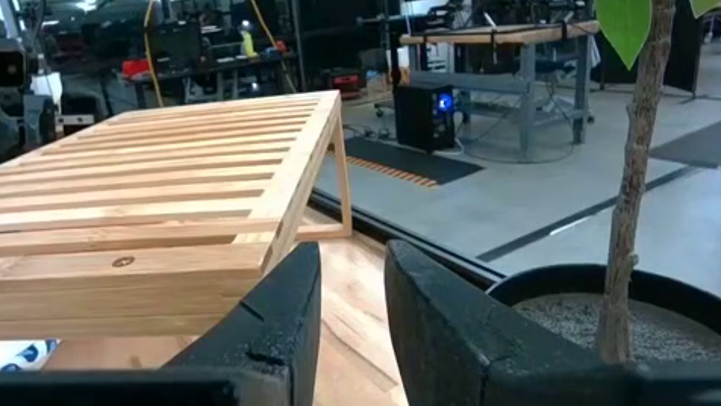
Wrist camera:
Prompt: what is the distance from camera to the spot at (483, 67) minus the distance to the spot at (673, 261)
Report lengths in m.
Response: 1.89 metres.

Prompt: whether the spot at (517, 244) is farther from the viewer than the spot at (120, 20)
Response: Nope.

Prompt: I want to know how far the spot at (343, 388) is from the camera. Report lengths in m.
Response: 0.33 metres.

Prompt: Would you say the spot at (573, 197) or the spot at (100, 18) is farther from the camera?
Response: The spot at (100, 18).

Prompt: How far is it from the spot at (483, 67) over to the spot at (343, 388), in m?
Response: 3.91 metres.

